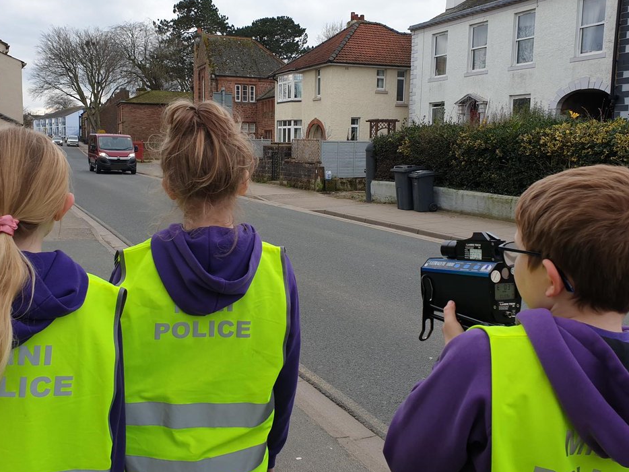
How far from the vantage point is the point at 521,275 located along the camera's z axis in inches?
54.8

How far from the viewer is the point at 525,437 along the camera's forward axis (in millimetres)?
1221

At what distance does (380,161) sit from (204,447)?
55.3 ft

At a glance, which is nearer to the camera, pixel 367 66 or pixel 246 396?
pixel 246 396

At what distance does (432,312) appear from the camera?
66.0 inches

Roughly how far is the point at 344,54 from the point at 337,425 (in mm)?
29012

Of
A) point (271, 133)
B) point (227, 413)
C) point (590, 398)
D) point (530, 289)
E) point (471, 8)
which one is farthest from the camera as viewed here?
point (271, 133)

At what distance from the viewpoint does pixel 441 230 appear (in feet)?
40.2

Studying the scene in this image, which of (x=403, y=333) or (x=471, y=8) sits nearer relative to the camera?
(x=403, y=333)

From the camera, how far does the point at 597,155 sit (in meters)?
11.8

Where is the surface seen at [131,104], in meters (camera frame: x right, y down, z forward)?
(-16.96, -12.26, 53.59)

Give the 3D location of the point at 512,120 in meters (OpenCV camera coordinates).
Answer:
(4.75, -2.78, 14.14)

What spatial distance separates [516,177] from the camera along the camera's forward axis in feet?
44.4

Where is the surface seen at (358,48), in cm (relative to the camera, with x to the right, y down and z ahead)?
(237, -1007, 3122)

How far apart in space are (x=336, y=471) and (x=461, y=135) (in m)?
13.0

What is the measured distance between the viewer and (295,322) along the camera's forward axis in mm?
1842

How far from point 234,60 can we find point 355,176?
98.3 ft

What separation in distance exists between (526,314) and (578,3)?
20657 mm

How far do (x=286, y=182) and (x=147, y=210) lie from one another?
939 cm

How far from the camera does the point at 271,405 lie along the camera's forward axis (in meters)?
1.84

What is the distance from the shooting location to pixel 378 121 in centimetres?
2623

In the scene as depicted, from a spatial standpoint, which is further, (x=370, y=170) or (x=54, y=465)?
(x=370, y=170)

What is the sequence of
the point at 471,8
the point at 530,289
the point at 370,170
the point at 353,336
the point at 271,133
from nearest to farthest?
the point at 530,289
the point at 353,336
the point at 370,170
the point at 471,8
the point at 271,133
